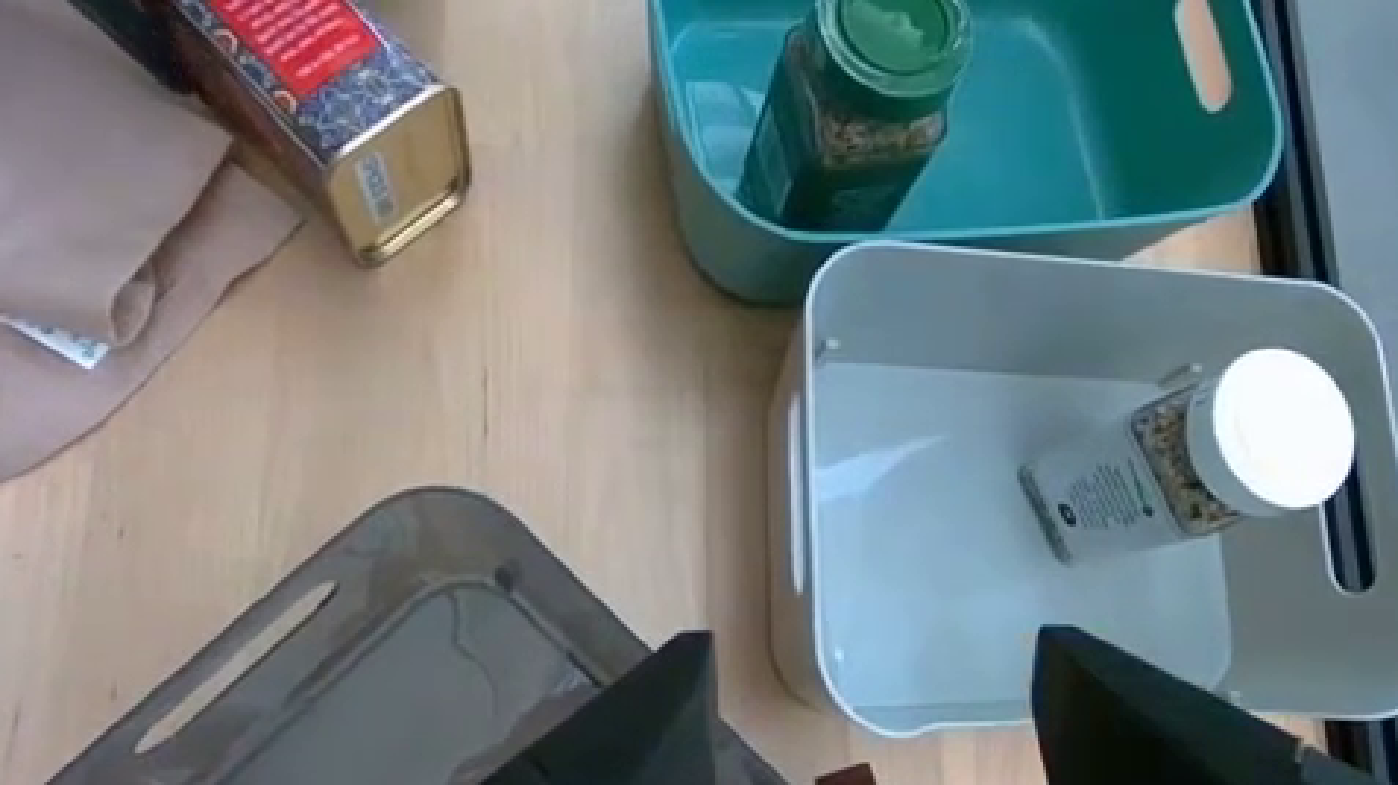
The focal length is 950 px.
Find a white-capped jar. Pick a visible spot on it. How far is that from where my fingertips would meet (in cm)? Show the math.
Where the fingertips would meet: at (875, 676), depth ~ 10.9 cm
White-capped jar: at (1232, 452), depth ~ 25.4 cm
Forward = object depth - fingertip depth = 25.4 - 10.9 = 14.5 cm
Right of the fingertips ~ 11.0 cm
Down from the fingertips ~ -3.5 cm
Total distance = sqrt(forward**2 + right**2 + down**2) = sqrt(14.5**2 + 11.0**2 + (-3.5)**2) = 18.5 cm
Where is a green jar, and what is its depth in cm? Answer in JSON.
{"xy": [874, 60], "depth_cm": 25.1}
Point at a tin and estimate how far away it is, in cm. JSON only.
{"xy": [306, 77], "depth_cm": 25.7}
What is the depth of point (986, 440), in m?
0.358
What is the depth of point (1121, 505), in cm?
30.2
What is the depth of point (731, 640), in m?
0.322
